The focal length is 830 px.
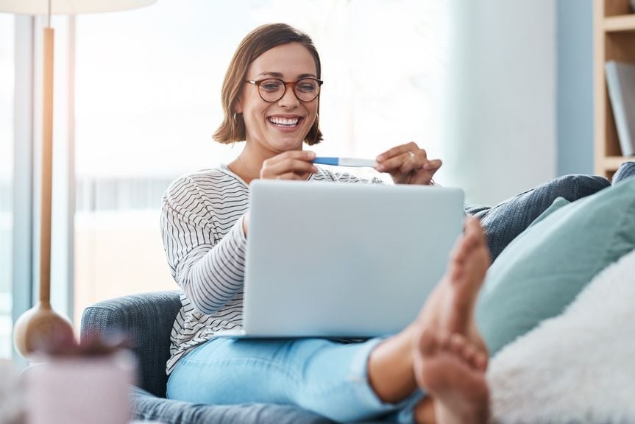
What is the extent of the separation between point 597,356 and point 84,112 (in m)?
2.55

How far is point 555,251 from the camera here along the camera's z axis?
1.22 metres

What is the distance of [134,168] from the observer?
3.29m

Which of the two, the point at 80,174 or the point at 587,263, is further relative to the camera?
the point at 80,174

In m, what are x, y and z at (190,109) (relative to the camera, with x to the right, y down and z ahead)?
(-0.50, -0.41, 3.29)

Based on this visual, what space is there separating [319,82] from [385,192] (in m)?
0.67

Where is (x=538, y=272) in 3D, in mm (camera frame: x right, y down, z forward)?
(322, 88, 1206)

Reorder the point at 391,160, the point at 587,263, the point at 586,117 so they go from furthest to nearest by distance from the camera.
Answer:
the point at 586,117, the point at 391,160, the point at 587,263

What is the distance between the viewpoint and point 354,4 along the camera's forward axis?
10.4 ft

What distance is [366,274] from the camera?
1242 millimetres

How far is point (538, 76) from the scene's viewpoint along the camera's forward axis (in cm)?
314

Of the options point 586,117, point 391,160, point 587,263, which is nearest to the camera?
point 587,263

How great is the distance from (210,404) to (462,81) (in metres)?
2.10

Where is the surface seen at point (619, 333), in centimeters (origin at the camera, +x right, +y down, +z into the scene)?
(39, 16, 107)

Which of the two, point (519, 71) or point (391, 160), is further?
point (519, 71)

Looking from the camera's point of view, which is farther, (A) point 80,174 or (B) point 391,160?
(A) point 80,174

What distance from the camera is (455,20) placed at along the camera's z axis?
3.17m

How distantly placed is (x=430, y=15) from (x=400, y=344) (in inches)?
92.1

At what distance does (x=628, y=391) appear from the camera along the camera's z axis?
1.00m

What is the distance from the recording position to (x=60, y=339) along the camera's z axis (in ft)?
3.04

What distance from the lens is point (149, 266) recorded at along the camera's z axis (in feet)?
11.0

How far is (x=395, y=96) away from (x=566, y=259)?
81.6 inches

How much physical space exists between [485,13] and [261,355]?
7.05ft
